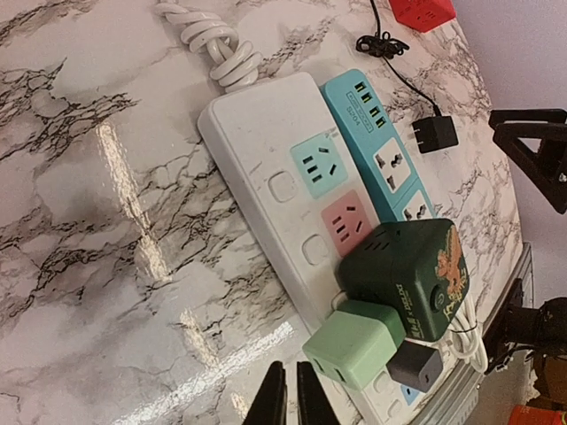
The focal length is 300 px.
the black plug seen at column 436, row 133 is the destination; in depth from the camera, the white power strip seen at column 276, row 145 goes farther
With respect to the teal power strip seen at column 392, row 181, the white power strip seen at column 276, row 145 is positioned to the left in the frame.
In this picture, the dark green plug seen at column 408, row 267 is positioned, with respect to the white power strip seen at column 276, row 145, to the right.
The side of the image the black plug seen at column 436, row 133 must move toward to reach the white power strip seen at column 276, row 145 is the left.
